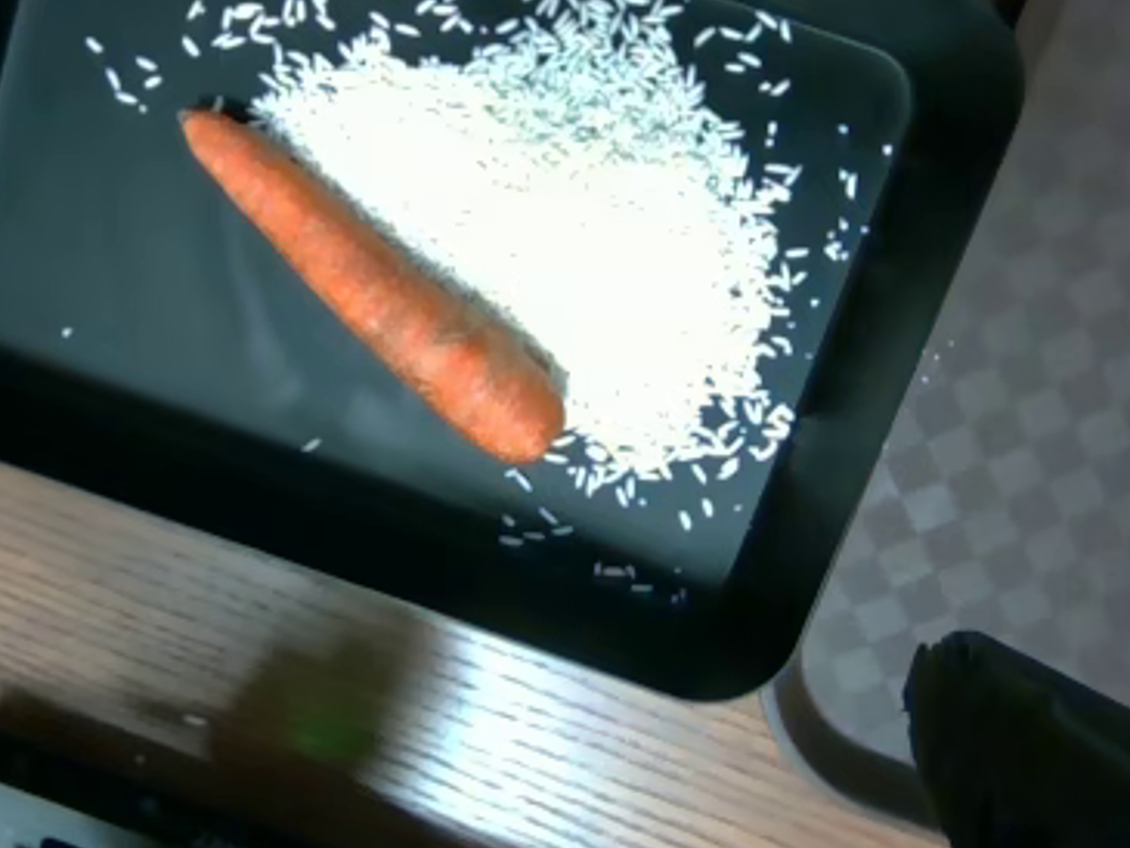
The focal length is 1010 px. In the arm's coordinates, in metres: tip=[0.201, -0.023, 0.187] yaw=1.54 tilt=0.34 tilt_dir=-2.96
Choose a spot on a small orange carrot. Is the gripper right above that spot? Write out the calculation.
Small orange carrot: pixel (453, 351)
Spot straight below the gripper: (472, 383)
Offset right in the image ≈ -0.005 m
Offset up in the image ≈ 0.009 m
Image right, in the arm's axes = (cos(yaw), sin(yaw)) = (cos(1.54), sin(1.54)) = (0.031, 1.000)
Image up, in the arm's axes = (-sin(yaw), cos(yaw)) = (-1.000, 0.031)
Move = offset right · image right + offset up · image up = -0.005 · (0.031, 1.000) + 0.009 · (-1.000, 0.031) = (-0.009, -0.005) m
Goal = tip + move = (0.201, -0.023) + (-0.009, -0.005) = (0.192, -0.028) m
Length of the move = √((-0.009)² + (-0.005)²) = 0.010 m
Lined up (within 0.02 m)? 0.010 < 0.02, so yes
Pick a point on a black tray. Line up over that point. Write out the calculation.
Black tray: pixel (38, 227)
Spot straight below the gripper: (472, 383)
Offset right in the image ≈ -0.130 m
Offset up in the image ≈ 0.039 m
Image right, in the arm's axes = (cos(yaw), sin(yaw)) = (cos(1.54), sin(1.54)) = (0.031, 1.000)
Image up, in the arm's axes = (-sin(yaw), cos(yaw)) = (-1.000, 0.031)
Move = offset right · image right + offset up · image up = -0.130 · (0.031, 1.000) + 0.039 · (-1.000, 0.031) = (-0.043, -0.129) m
Goal = tip + move = (0.201, -0.023) + (-0.043, -0.129) = (0.158, -0.152) m
Length of the move = √((-0.043)² + (-0.129)²) = 0.136 m
Lined up already (within 0.02 m)? 0.136 ≥ 0.02, so no
